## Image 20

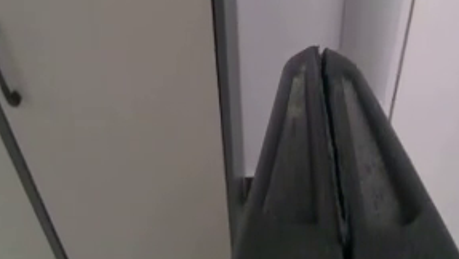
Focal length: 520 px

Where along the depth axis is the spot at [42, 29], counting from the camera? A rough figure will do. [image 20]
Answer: 487mm
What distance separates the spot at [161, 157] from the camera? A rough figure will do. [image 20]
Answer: 603mm
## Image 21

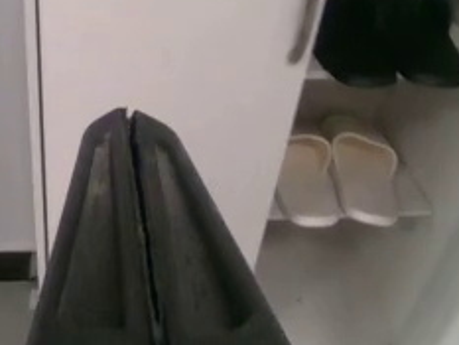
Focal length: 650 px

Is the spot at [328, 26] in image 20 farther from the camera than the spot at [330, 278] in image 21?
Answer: no
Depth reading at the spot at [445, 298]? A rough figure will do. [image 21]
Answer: 827mm
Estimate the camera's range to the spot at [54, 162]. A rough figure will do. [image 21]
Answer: 587mm
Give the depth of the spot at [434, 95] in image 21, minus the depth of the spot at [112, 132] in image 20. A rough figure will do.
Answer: 255mm
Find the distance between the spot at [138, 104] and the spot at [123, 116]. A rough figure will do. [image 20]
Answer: 23mm
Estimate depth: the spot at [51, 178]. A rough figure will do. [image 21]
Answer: 598mm
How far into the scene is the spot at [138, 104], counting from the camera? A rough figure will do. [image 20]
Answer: 548mm
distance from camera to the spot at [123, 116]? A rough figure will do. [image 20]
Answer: 559mm
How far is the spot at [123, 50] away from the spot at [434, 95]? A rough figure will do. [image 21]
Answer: 442mm
